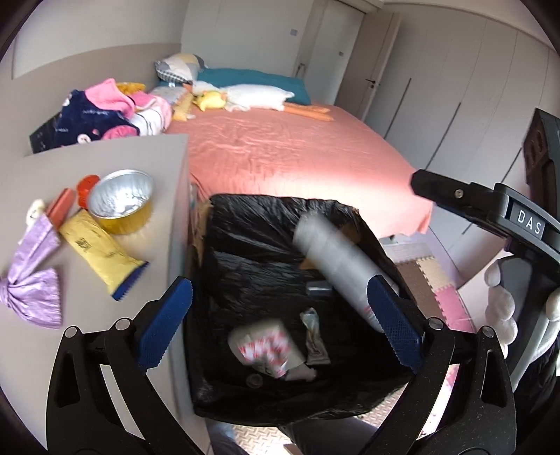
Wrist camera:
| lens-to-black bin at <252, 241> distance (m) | 0.47 |
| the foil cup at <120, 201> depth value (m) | 0.21 |
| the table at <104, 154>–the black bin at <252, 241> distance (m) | 0.35 |
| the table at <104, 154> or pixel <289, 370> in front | table at <104, 154> |
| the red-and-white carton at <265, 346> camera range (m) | 0.35 |
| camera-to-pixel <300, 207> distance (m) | 0.44 |
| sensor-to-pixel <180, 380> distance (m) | 0.14 |
